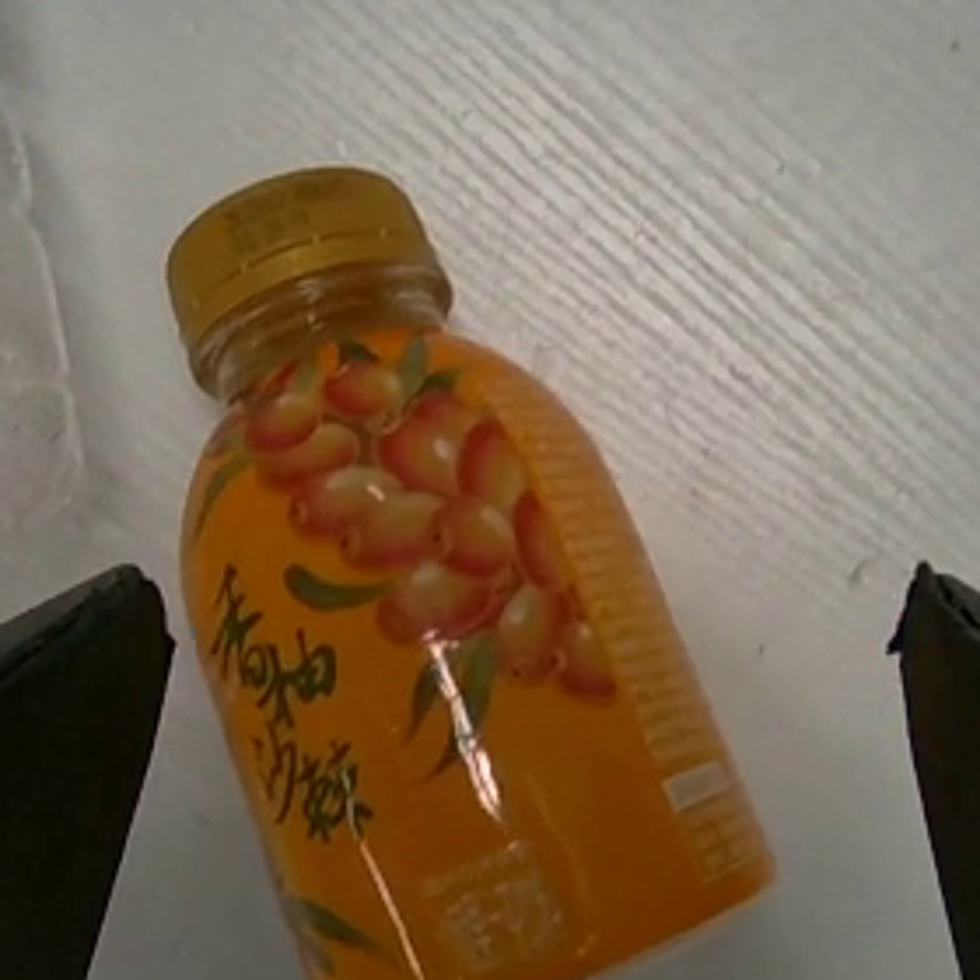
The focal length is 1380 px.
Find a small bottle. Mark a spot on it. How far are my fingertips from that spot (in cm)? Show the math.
Where the fingertips would meet: at (530, 604), depth: about 14.9 cm
Small bottle: at (498, 799), depth: about 15.6 cm
Ahead = object depth - fingertip depth = 15.6 - 14.9 = 0.7 cm
Right of the fingertips: about -0.4 cm
Down from the fingertips: about 2.3 cm
Total distance = sqrt(ahead^2 + right^2 + down^2) = sqrt(0.7^2 + (-0.4)^2 + 2.3^2) = 2.4 cm
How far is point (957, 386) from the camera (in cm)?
23.1
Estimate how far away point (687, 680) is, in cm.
17.6
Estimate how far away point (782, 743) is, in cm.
22.7
